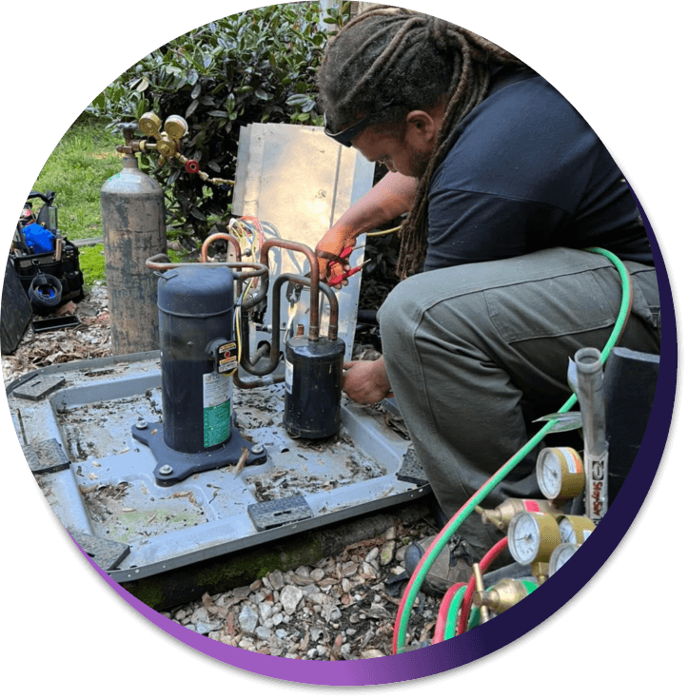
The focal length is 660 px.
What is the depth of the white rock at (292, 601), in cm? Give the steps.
Endpoints: (290, 584), (290, 615)
Physical span ≈ 8.6 cm
Apparent span = 615 - 584 = 31 px
Distance from the camera = focal length × physical span / apparent span = 660 × 8.6 / 31 = 183.1 cm
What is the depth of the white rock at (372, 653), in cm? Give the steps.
Endpoints: (360, 656), (385, 653)
Physical span ≈ 6.4 cm
Apparent span = √((385 - 360)² + (656 - 653)²) = 25 px
Distance from the camera = focal length × physical span / apparent span = 660 × 6.4 / 25 = 169.0 cm
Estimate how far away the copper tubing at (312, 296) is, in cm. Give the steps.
Endpoints: (261, 247), (318, 333)
Physical span ≈ 34.8 cm
Apparent span = √((318 - 261)² + (333 - 247)²) = 103 px
Distance from the camera = focal length × physical span / apparent span = 660 × 34.8 / 103 = 223.0 cm
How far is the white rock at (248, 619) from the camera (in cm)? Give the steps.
Endpoints: (248, 605), (248, 633)
Physical span ≈ 7.8 cm
Apparent span = 633 - 605 = 28 px
Distance from the camera = focal length × physical span / apparent span = 660 × 7.8 / 28 = 183.9 cm
